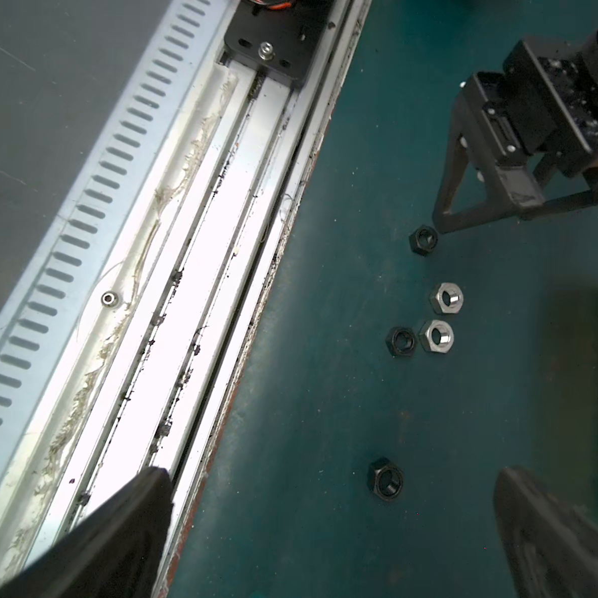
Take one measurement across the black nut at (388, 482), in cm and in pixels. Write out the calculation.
True size: about 3.0 cm
Edges: (369, 468), (400, 491)
Apparent size = sqrt((400 - 369)^2 + (491 - 468)^2) = 39 px
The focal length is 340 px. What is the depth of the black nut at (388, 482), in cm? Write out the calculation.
Distance = focal length * true size / apparent size = 340 * 3.0 / 39 = 26.2 cm
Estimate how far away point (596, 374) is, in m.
0.327
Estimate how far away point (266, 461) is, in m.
0.240
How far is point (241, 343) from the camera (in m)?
0.250
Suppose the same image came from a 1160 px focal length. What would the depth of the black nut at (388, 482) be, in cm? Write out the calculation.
Distance = focal length * true size / apparent size = 1160 * 3.0 / 39 = 89.2 cm
